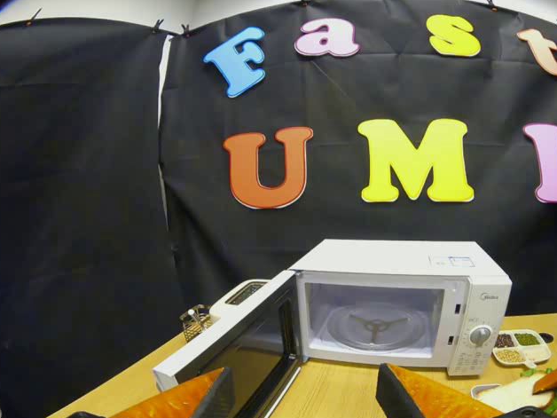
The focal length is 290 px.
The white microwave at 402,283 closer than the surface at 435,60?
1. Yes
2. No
1
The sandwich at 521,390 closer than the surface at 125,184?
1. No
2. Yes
2
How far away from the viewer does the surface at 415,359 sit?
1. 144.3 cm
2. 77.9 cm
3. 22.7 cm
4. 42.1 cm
4
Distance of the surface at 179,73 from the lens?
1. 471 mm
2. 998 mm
2
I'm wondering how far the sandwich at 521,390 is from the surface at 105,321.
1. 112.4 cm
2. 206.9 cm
1
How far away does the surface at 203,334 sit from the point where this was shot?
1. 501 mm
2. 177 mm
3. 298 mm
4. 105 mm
3
